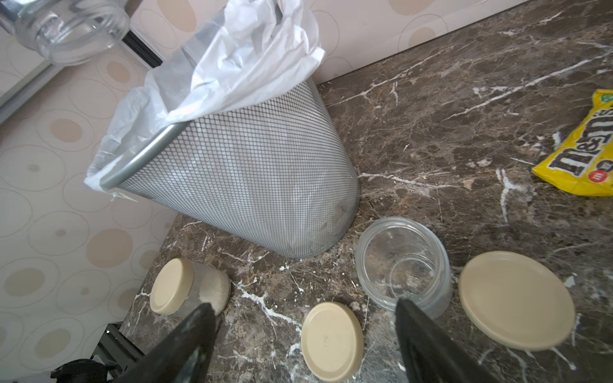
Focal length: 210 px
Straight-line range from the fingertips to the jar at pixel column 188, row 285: 33.3 centimeters.
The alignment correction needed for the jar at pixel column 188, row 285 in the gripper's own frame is 19.4 centimeters left and 19.8 centimeters down.
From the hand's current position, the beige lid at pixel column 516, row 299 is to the right.
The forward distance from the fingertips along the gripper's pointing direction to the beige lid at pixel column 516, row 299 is 7.9 centimeters.
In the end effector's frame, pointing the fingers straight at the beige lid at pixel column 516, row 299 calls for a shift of 20.1 centimeters right and 9.2 centimeters down.
